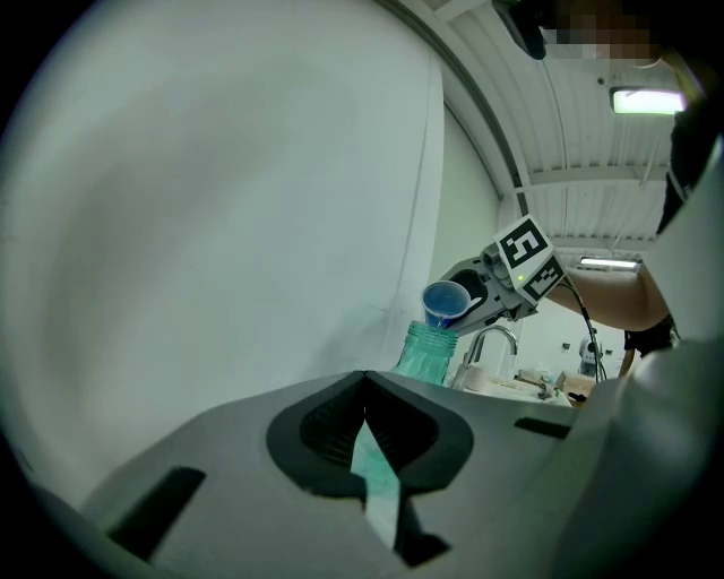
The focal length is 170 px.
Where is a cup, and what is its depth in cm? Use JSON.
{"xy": [446, 302], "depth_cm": 24.7}
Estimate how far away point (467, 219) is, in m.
0.908
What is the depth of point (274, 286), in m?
0.198
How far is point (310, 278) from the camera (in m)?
0.225
